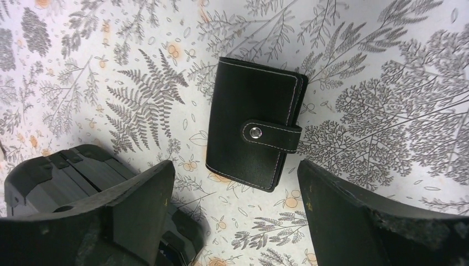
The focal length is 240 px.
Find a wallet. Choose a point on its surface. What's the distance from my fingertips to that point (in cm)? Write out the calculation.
Where the fingertips would meet: at (235, 165), depth ≈ 14.9 cm
Wallet: at (254, 131), depth ≈ 19.5 cm
Forward = object depth - fingertip depth = 19.5 - 14.9 = 4.6 cm
Right of the fingertips ≈ 1.5 cm
Down from the fingertips ≈ -2.2 cm
Straight-line distance = √(forward² + right² + down²) = √(4.6² + 1.5² + (-2.2)²) = 5.3 cm
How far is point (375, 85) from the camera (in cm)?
17.4
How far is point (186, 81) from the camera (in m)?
0.241
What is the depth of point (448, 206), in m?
0.175
